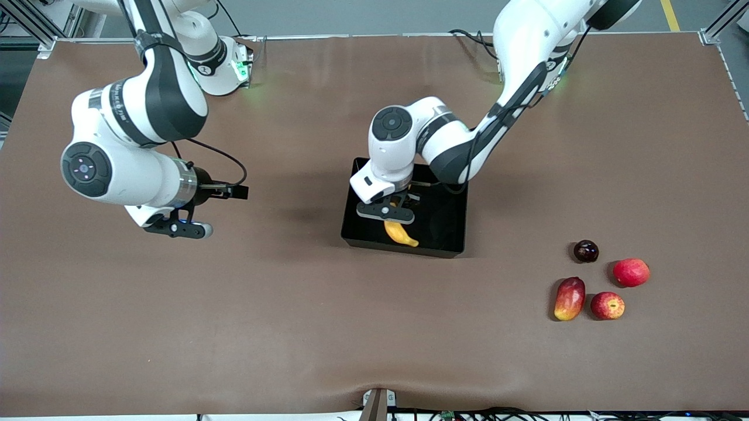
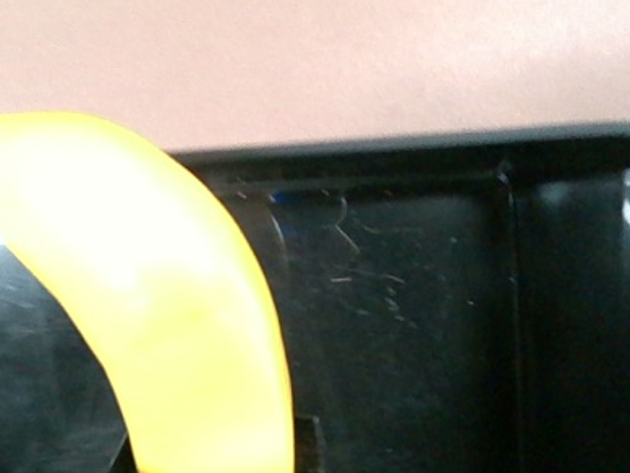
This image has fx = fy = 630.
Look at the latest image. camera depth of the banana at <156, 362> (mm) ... 116
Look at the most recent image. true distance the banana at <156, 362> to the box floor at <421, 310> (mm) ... 187
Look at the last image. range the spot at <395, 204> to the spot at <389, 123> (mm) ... 36
